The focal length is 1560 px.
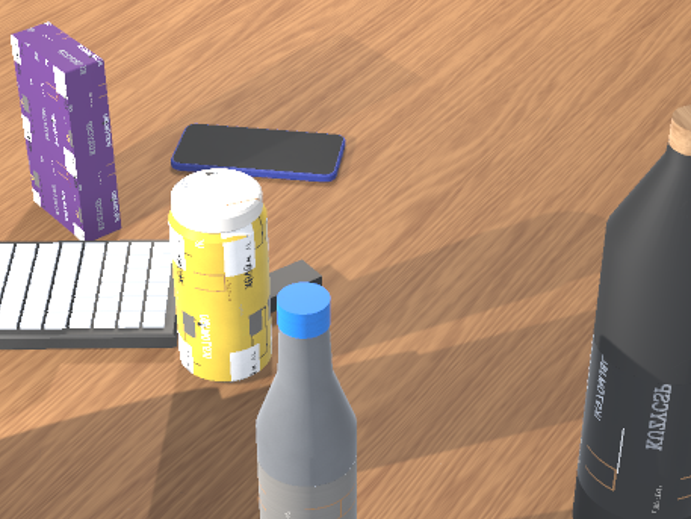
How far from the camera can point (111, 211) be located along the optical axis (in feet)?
4.31

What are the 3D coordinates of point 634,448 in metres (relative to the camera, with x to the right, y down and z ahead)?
(0.178, 0.116, 0.961)

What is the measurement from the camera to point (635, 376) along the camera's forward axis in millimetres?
931

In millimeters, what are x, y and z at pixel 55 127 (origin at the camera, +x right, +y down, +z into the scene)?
(-238, -108, 1271)

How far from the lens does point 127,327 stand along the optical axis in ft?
3.93

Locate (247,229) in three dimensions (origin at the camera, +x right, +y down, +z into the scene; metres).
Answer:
(-0.069, -0.021, 1.093)

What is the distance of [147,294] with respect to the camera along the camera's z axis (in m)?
1.23

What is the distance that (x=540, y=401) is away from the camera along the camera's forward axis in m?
1.15

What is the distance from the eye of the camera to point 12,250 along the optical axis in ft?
4.21

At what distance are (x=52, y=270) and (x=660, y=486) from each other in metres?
0.54

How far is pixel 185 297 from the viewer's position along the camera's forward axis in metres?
1.12

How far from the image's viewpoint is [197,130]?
4.751 feet

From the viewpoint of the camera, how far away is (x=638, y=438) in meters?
0.95
